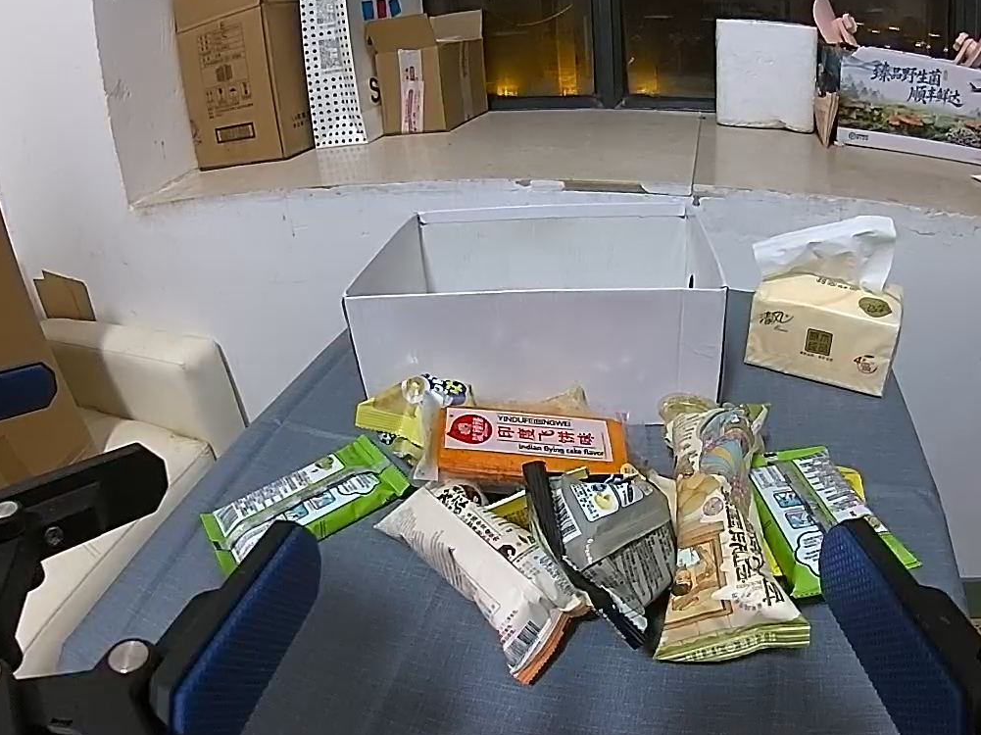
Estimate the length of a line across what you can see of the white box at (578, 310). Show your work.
Actual span: about 28.1 cm
Edges: (345, 310), (724, 310)
Span in the image = 724 - 345 = 379 px
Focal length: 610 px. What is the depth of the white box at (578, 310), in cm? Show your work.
Distance from the camera = focal length * actual span / span in the image = 610 * 28.1 / 379 = 45.2 cm
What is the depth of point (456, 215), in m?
0.603
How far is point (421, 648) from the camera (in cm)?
30.7
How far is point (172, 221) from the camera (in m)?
0.804
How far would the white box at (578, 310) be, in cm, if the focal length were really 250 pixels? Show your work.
Distance from the camera = focal length * actual span / span in the image = 250 * 28.1 / 379 = 18.5 cm
